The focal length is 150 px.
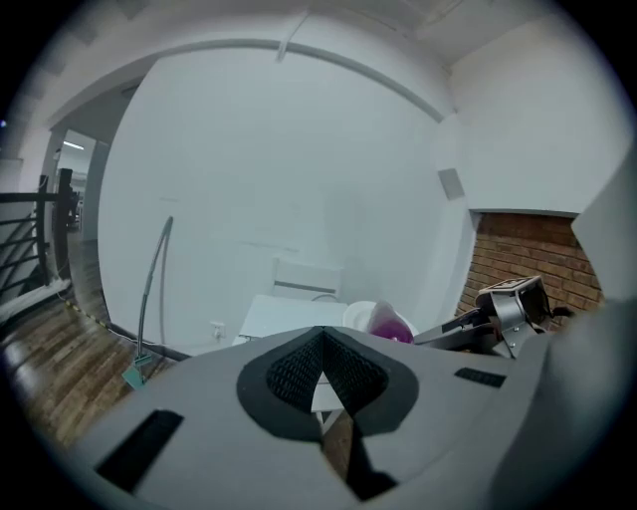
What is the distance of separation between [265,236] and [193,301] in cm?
52.5

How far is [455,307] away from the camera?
2.814ft

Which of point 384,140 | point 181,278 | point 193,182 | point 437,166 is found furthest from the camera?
point 437,166

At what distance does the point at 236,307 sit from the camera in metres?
0.679

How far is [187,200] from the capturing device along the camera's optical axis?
0.540 meters

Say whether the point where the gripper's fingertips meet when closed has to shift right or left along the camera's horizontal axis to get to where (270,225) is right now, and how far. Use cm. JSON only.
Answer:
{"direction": "left", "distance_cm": 22.6}

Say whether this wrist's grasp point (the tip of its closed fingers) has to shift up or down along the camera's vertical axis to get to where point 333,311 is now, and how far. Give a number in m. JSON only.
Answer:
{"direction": "down", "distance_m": 0.192}

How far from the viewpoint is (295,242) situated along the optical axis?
26.72 inches

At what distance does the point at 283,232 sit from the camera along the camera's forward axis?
2.168 feet

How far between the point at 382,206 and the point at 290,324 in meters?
0.701

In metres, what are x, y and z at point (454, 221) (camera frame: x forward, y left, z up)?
(0.797, -0.906, 0.218)

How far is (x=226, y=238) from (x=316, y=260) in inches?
16.82

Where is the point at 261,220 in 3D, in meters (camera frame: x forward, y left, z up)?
(0.632, 0.257, 0.148)

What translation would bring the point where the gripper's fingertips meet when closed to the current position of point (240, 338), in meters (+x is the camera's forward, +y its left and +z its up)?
(0.246, 0.226, -0.180)

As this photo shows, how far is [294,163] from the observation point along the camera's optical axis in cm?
61.3

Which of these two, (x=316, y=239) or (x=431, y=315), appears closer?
(x=316, y=239)

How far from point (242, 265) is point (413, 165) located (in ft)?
3.574

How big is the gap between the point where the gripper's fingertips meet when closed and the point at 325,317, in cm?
49.4

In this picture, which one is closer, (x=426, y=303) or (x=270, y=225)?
(x=270, y=225)

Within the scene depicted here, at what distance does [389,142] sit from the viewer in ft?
2.233

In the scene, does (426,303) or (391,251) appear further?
(426,303)

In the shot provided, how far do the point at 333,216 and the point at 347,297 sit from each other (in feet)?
1.407

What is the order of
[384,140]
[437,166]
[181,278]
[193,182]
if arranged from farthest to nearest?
[437,166]
[384,140]
[181,278]
[193,182]

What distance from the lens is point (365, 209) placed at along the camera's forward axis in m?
0.720

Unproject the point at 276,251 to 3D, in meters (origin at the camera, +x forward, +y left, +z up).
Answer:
(0.669, 0.196, 0.012)

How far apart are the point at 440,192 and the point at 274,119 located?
3.559 feet

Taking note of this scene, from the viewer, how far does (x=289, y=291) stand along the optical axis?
69.5 cm
